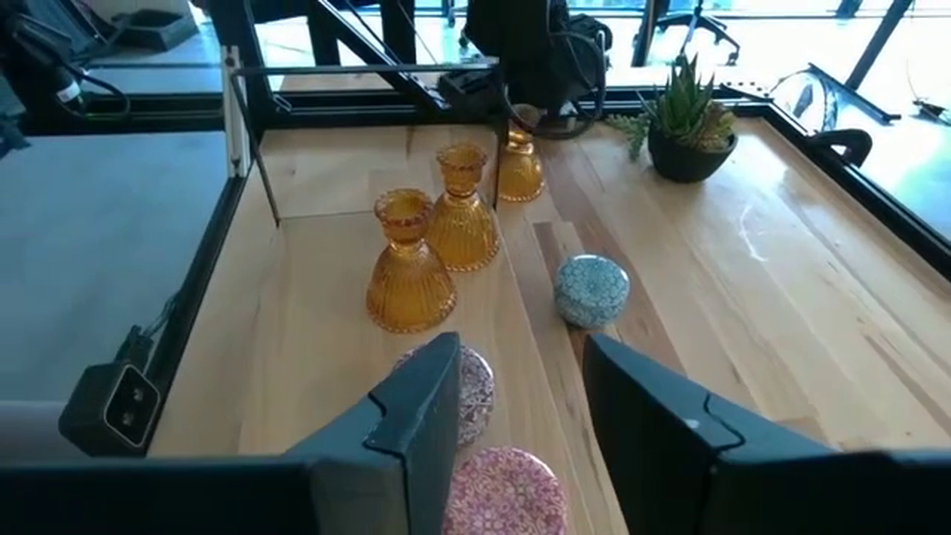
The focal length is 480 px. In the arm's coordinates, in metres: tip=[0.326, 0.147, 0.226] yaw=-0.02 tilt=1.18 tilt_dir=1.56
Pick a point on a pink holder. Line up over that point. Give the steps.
Pink holder: pixel (505, 491)
Where the gripper would land: below the picture
Gap right in the picture ≈ -0.004 m
Gap up in the picture ≈ 0.031 m
Picture right, in the arm's axes = (cos(yaw), sin(yaw)) = (cos(-0.02), sin(-0.02)) = (1.000, -0.020)
Picture up, in the arm's axes = (-sin(yaw), cos(yaw)) = (0.020, 1.000)
Move = gap right * picture right + gap up * picture up = -0.004 * (1.000, -0.020) + 0.031 * (0.020, 1.000) = (-0.003, 0.031) m
Target = tip + move = (0.326, 0.147) + (-0.003, 0.031) = (0.323, 0.178) m
Length of the move = sqrt((-0.003)^2 + 0.031^2) = 0.031 m
Lined up before the move (within 0.02 m)? 0.031 >= 0.02, so no
